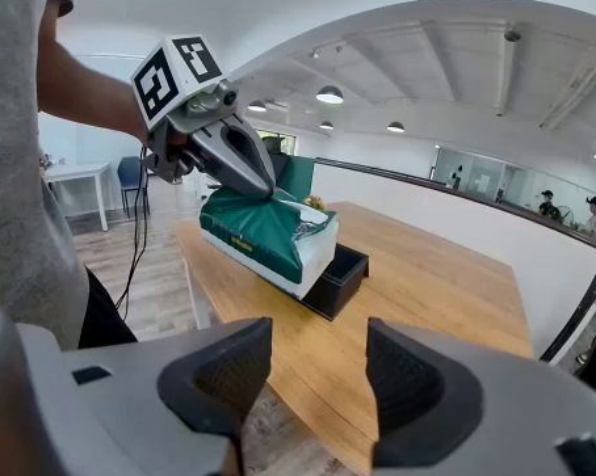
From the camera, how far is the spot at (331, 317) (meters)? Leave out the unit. 0.35
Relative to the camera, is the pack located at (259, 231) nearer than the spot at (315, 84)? Yes.
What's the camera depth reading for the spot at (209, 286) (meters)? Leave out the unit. 0.40
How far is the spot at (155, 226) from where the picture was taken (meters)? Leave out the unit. 2.37
